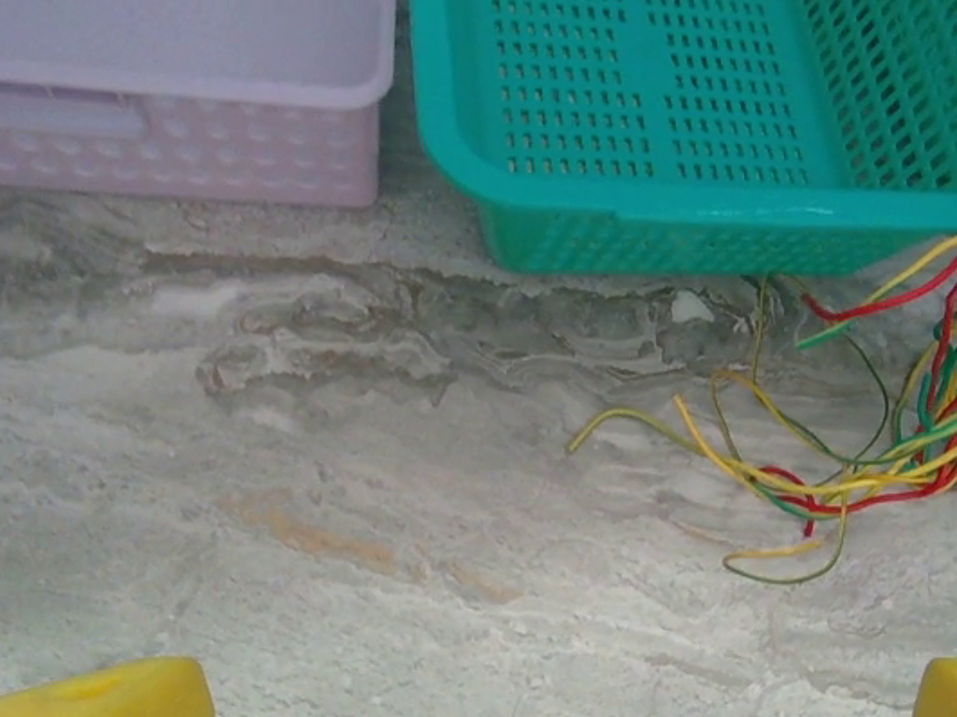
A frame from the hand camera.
Question: Moving the teal basket at [624, 136] which way, left or right, would make it less off-centre in the picture?
A: left B: right
Answer: A

Question: Left or right: which direction should I push the teal basket at [624, 136] to widen its gap from the photo's centre line?
A: right B: left
Answer: A

